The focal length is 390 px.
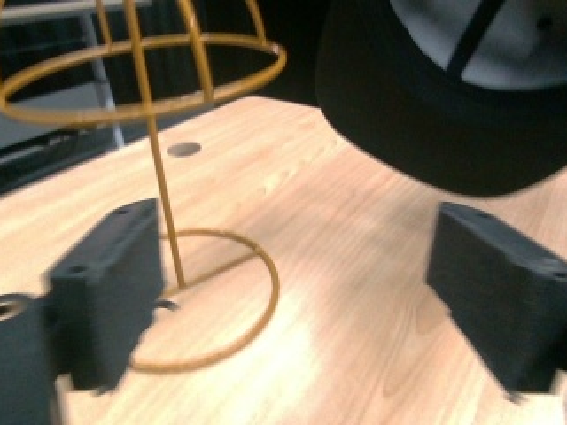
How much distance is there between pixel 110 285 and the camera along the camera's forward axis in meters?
0.069

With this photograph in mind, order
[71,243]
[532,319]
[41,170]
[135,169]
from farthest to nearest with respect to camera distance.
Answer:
[41,170] → [135,169] → [71,243] → [532,319]

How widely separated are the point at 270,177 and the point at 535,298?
41.7 cm

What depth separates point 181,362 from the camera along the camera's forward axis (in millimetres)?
258

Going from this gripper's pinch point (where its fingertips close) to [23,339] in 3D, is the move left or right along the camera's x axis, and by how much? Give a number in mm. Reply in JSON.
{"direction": "left", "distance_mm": 41}

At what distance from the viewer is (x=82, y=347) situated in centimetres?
6.6

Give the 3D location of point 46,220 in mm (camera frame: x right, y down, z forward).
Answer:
(-262, 9, 408)

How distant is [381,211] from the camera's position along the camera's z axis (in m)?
0.414

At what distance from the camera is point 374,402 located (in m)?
0.238

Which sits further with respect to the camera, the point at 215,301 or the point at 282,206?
the point at 282,206

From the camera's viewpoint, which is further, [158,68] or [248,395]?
[158,68]

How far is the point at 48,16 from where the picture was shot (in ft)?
3.357

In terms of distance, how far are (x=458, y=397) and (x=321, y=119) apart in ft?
1.592

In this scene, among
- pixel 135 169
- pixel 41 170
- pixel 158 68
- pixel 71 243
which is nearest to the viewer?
pixel 71 243

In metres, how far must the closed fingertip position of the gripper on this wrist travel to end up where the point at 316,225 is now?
0.281

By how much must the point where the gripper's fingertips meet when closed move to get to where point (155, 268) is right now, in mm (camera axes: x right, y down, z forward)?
(-33, 6, -24)

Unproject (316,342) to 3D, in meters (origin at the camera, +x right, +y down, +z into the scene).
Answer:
(0.023, 0.093, 0.275)

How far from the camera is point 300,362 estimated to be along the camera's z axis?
0.859ft

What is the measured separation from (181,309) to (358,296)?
5.56 inches

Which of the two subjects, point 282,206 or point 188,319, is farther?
point 282,206

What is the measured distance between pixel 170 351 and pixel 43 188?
1.072 feet

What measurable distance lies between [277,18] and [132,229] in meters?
1.634

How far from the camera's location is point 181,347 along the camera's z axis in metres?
0.270

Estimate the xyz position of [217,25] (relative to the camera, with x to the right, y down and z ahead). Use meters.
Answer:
(-0.267, -0.747, 1.520)

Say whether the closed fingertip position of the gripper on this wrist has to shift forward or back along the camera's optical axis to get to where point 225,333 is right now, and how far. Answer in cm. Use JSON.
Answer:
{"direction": "forward", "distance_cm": 16.7}

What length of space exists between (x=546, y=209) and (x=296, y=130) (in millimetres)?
342

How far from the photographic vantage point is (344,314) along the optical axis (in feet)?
0.971
